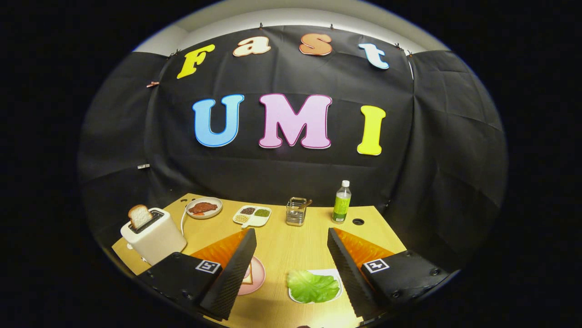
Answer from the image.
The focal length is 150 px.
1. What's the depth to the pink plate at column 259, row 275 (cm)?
Around 30.5 cm.
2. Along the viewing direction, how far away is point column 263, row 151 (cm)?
About 75.3 cm.
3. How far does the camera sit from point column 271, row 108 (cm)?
Somewhere near 68.5 cm.
